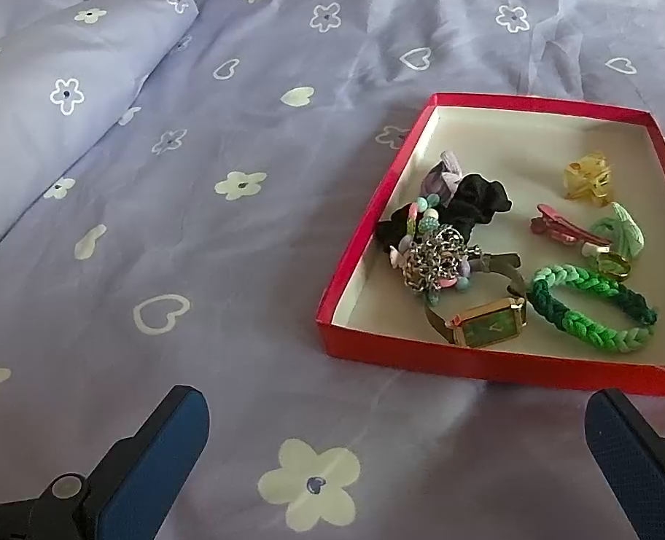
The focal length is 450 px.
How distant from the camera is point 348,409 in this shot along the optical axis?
205 millimetres

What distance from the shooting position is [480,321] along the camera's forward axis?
0.207 metres

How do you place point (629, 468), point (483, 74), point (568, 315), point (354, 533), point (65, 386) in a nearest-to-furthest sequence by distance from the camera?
point (629, 468) → point (354, 533) → point (568, 315) → point (65, 386) → point (483, 74)

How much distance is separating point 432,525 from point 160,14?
0.657 m

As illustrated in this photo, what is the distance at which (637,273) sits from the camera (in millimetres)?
225

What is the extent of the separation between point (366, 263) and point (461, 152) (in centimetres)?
15.8

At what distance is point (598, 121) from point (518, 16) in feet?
0.688

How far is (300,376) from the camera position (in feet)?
0.730

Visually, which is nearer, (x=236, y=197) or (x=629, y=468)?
(x=629, y=468)

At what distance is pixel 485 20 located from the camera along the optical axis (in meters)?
0.462

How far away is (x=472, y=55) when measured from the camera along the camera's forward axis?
1.483 ft

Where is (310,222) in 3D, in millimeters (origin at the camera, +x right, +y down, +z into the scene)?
(-16, -33, 317)

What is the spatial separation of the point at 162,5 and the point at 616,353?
0.670 m

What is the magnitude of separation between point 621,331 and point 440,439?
4.18 inches

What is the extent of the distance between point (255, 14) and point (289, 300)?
0.477 m

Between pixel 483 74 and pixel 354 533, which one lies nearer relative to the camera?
pixel 354 533

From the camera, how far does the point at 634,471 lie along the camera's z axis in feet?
0.240

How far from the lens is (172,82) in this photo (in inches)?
21.71

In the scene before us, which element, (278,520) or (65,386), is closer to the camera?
(278,520)

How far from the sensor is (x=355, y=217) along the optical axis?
31.3cm

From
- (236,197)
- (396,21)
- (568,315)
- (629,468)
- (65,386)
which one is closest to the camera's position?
(629,468)

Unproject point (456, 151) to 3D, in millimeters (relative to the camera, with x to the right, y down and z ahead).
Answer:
(103, -101, 361)

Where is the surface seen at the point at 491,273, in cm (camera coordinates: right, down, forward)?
(9.2, 0.2, 25.1)
